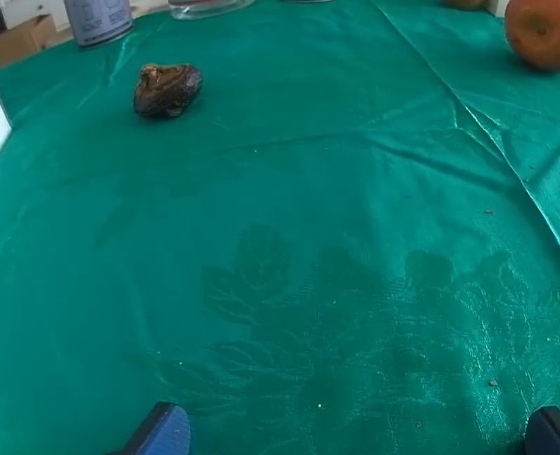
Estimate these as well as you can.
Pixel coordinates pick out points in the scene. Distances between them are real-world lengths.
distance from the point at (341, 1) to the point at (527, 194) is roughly 29 cm
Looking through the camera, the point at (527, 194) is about 16 cm away.
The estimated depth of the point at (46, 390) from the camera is 13 cm.
